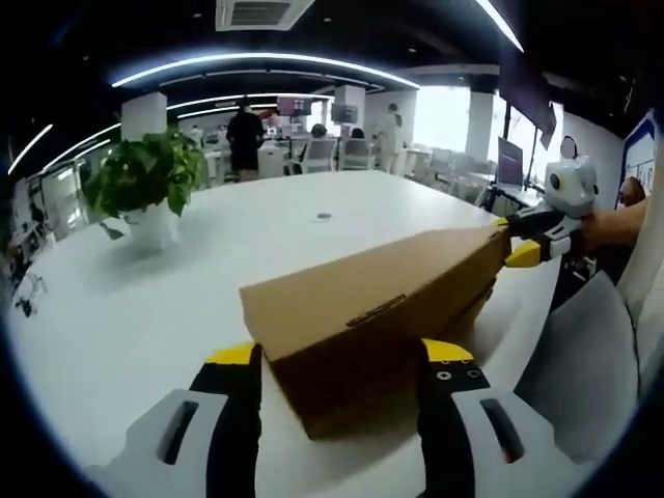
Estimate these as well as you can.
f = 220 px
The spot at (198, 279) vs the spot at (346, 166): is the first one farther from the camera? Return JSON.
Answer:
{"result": false}
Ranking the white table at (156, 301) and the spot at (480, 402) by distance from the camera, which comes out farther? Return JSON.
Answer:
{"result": "white table at (156, 301)"}
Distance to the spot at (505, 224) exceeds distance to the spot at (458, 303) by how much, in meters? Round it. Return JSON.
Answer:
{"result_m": 0.10}
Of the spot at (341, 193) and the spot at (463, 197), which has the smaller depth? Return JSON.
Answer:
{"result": "spot at (341, 193)"}
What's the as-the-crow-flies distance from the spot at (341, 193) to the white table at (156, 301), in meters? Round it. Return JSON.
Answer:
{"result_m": 0.72}
